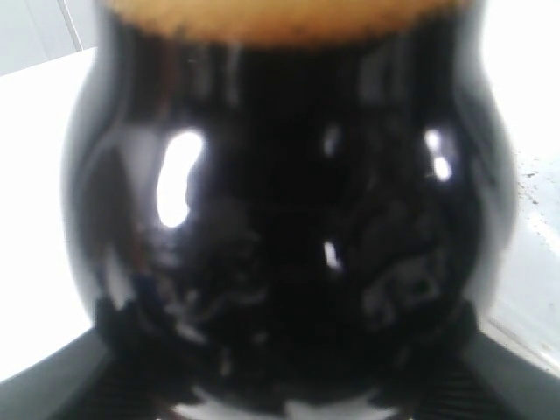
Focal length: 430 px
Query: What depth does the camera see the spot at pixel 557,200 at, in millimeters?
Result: Somewhere near 273mm.
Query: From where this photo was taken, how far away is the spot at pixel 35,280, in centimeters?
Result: About 25.7cm from the camera.
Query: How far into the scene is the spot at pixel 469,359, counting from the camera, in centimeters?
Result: Roughly 7.7cm from the viewpoint.
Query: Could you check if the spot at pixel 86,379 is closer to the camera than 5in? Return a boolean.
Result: True
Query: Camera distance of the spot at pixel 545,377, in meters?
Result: 0.071m.
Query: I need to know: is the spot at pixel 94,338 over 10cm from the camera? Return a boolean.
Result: False
